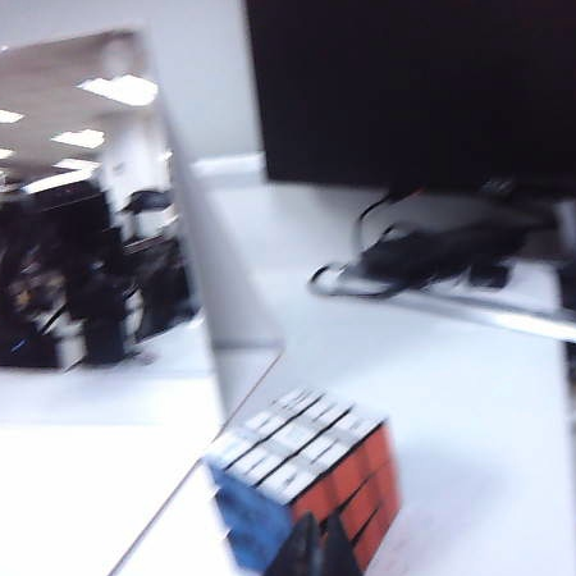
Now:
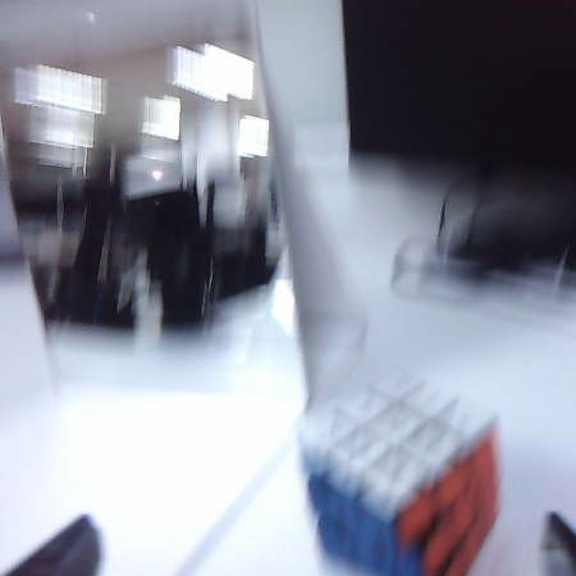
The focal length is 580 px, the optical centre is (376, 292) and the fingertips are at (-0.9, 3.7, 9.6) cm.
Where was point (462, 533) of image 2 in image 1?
[361, 526]
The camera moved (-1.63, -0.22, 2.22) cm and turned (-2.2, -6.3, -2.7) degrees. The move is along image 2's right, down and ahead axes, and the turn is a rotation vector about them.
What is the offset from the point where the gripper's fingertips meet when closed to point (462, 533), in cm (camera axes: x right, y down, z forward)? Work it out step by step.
Match in image 1: (361, 526)
Lens distortion: small
With the camera's turn undone = (361, 526) rotated by (2.2, 6.3, 2.7) degrees = (414, 501)
Parallax in x = 414 - 462 = -48 px
Pixels from centre = 414 - 376 = 38 px
Depth = (focal length * move right - pixels from centre * move ahead) / parallax = (580 * (-1.63) - 38 * 2.22) / (-48) = (-945.4 - 84.36) / (-48) = -1029.76 / (-48) = 21.5 cm
Right of the camera = (x - centre x) * depth / focal length = (462 - 376) * 21.5 / 580 = 3.2 cm
Down from the camera = (y - centre y) * depth / focal length = (533 - 292) * 21.5 / 580 = 8.9 cm
Offset = (right, down, depth) - fingertips = (3.2, 8.9, 21.5) - (-0.9, 3.7, 9.6) = (4.1, 5.2, 11.9) cm
Would closing now pinch that exact spot? no
